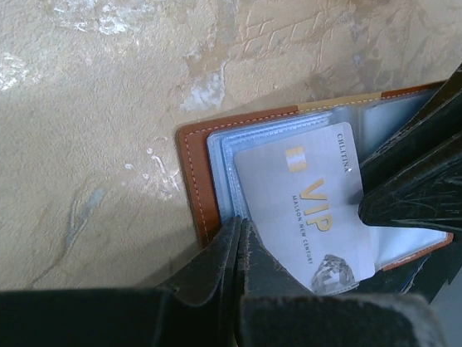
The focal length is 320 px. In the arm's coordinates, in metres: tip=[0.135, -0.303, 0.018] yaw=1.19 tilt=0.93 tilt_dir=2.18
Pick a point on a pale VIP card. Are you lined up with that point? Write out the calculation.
Pale VIP card: pixel (299, 180)
Where the gripper would land if lowered straight down: (229, 222)
Offset right in the picture ≈ 0.021 m
Offset up in the picture ≈ 0.021 m
Picture right, in the arm's axes = (cos(yaw), sin(yaw)) = (cos(1.19), sin(1.19)) = (0.372, 0.928)
Picture up, in the arm's axes = (-sin(yaw), cos(yaw)) = (-0.928, 0.372)
Move = offset right × picture right + offset up × picture up = 0.021 × (0.372, 0.928) + 0.021 × (-0.928, 0.372) = (-0.012, 0.027) m
New position = tip + move = (0.135, -0.303) + (-0.012, 0.027) = (0.123, -0.276) m
Length of the move = √((-0.012)² + 0.027²) = 0.030 m
Lined up (within 0.02 m)? 0.030 ≥ 0.02, so no
